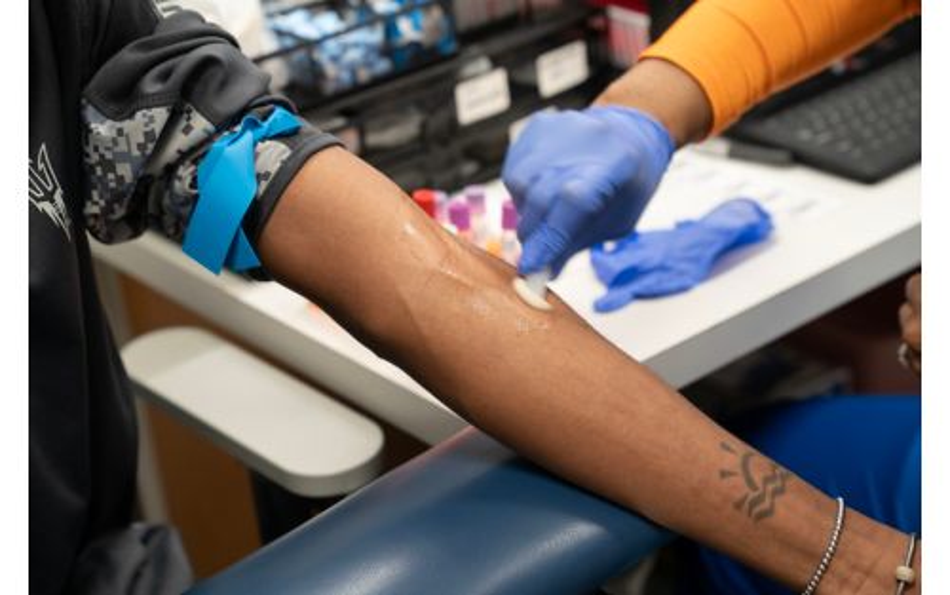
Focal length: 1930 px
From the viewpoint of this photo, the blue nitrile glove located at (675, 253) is 1.6 m away.
